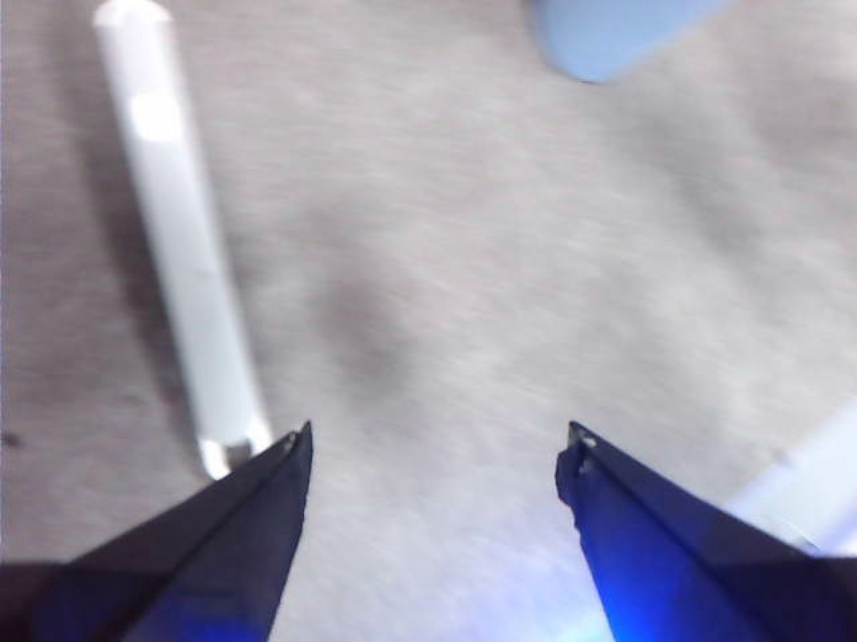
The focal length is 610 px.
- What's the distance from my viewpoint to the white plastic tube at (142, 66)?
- 7.9 in
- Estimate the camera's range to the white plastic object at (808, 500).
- 11.7 in
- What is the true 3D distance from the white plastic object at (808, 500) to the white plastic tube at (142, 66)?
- 13.4 in
